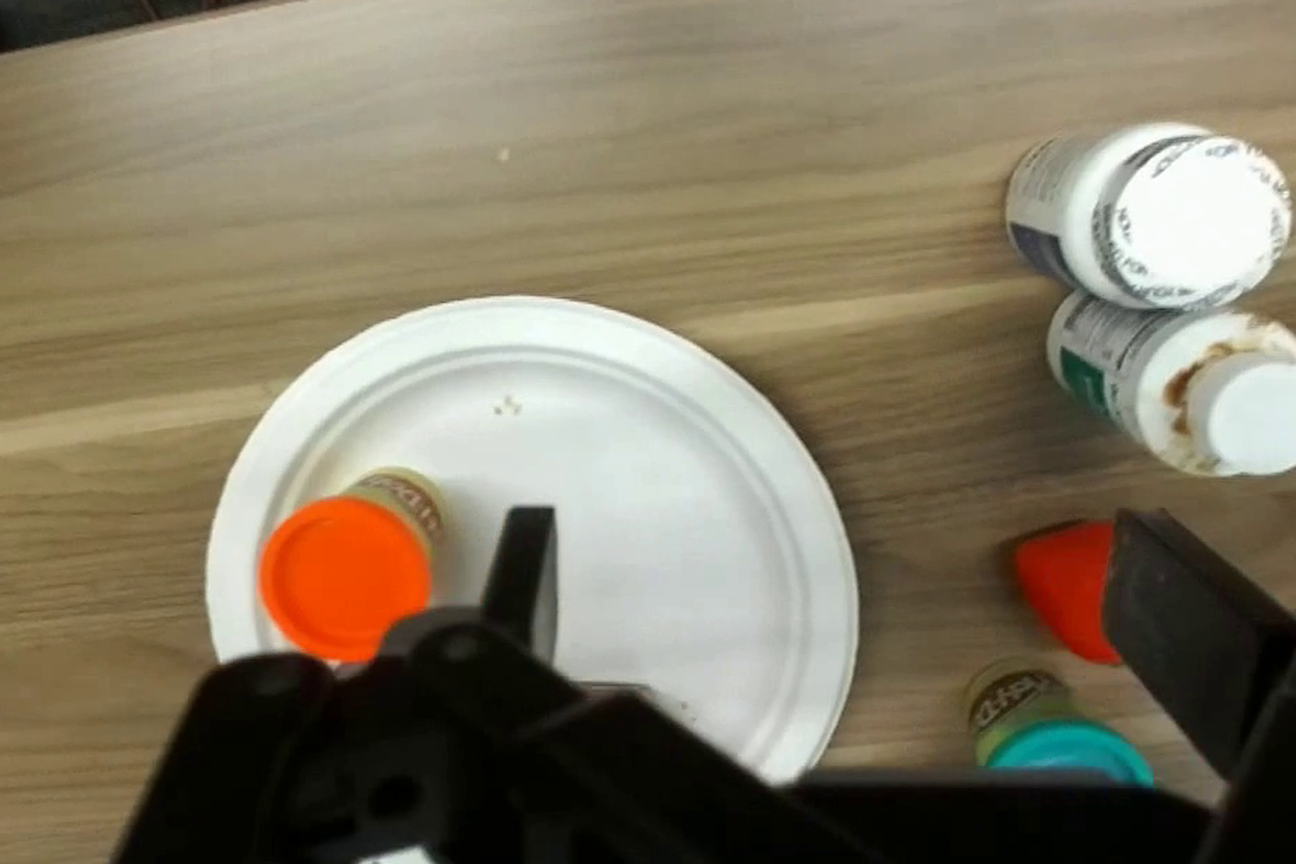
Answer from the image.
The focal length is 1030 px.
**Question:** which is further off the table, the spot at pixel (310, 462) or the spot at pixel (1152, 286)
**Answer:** The spot at pixel (1152, 286) is higher.

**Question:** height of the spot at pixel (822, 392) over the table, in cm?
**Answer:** It's 0.0cm up.

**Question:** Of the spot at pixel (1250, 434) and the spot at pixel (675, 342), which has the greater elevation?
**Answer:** It's the spot at pixel (1250, 434).

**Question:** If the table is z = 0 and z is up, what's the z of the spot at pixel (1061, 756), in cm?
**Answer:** It's 5.3cm up.

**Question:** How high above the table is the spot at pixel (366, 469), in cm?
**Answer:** Its height is 0.0cm.

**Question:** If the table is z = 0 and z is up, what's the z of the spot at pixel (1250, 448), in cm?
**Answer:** Its height is 9.6cm.

